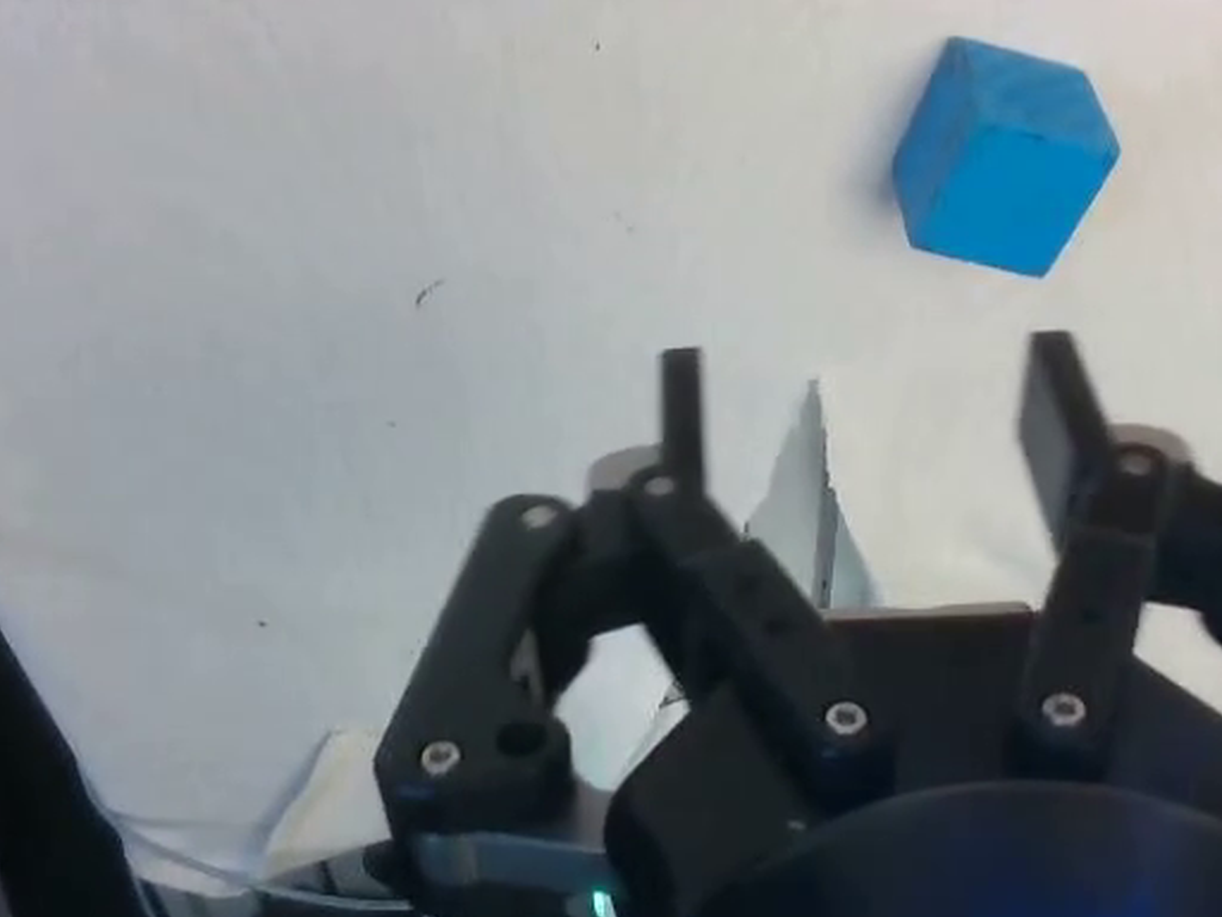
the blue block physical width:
2.8 inches
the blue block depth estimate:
17.6 inches
